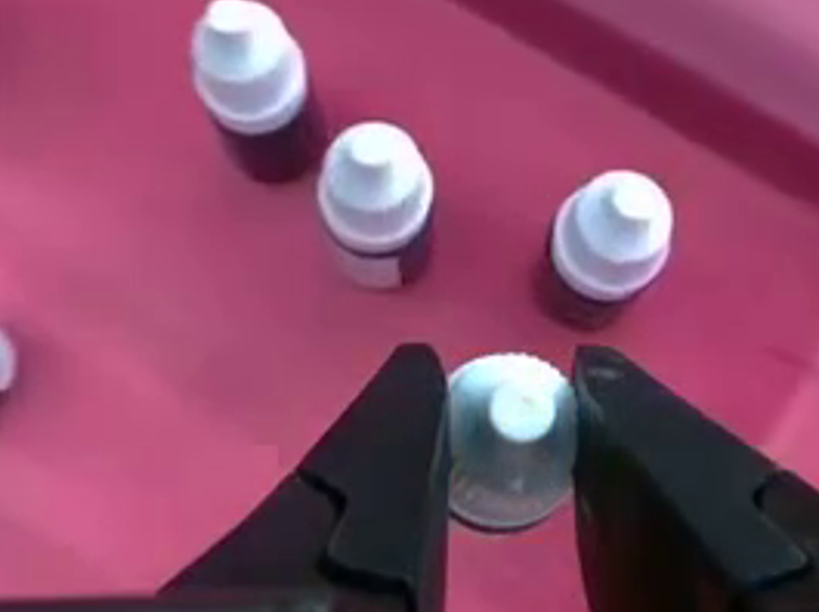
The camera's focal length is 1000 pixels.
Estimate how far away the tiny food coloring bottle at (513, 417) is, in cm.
9.6
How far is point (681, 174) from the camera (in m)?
0.186
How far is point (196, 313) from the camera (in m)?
0.182
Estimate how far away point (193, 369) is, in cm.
17.9
